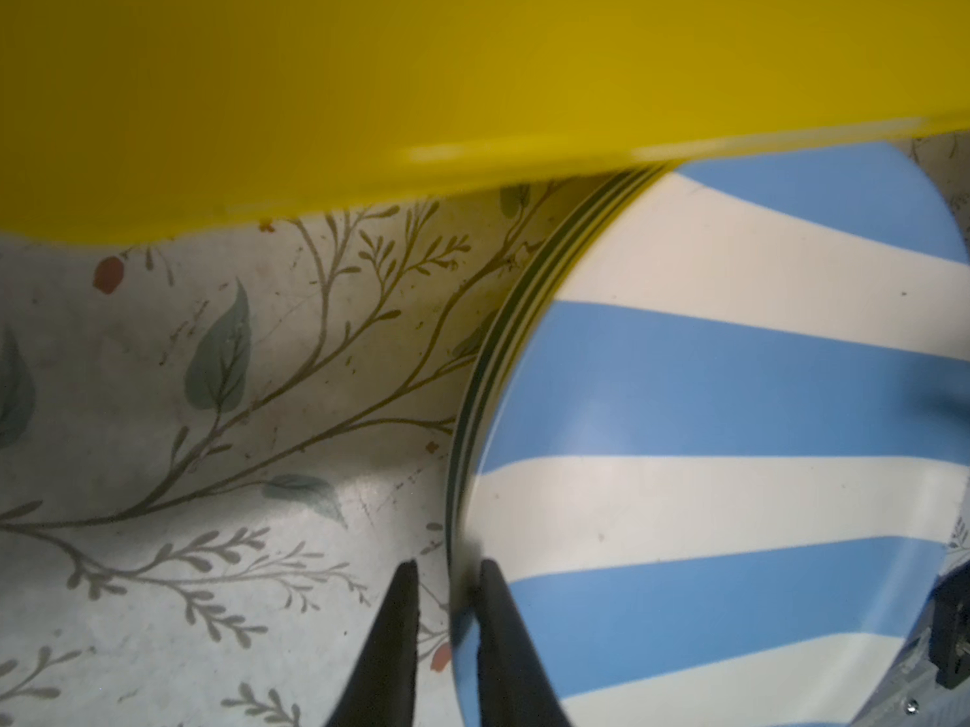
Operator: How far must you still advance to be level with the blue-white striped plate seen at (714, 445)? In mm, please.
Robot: Looks like 34 millimetres.
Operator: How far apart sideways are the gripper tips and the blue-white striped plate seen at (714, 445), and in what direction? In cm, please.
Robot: 7.6 centimetres to the right or so.
